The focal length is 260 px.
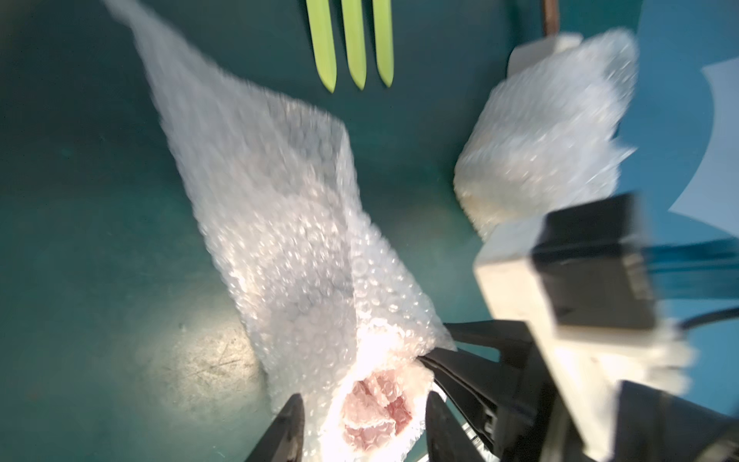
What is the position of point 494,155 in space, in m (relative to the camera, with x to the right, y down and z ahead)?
(0.096, -0.057, 0.194)

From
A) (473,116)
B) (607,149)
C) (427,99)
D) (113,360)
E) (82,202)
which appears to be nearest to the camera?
(82,202)

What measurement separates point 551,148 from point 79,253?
28.6 centimetres

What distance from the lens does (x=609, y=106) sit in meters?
0.19

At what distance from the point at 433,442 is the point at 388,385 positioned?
98 mm

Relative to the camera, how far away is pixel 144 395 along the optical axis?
0.17 m

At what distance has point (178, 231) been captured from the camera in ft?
0.52

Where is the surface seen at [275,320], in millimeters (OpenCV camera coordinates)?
(-64, 56, 184)

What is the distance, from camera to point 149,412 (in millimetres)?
172

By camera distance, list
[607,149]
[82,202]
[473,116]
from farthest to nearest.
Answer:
[473,116], [607,149], [82,202]

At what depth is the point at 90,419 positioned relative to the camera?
156mm

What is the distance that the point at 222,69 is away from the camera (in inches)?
6.06

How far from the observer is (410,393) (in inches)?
6.62

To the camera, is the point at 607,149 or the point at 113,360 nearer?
the point at 113,360

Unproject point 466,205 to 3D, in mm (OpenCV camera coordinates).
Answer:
(101, -30, 262)

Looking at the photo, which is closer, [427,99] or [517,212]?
[517,212]

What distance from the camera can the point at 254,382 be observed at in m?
0.21

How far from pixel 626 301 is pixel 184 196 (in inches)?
8.09

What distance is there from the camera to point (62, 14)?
120 millimetres

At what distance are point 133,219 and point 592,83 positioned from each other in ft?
1.05

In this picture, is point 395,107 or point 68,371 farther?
point 395,107

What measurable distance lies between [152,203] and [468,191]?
23.8cm

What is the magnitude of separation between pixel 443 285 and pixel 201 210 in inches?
9.77
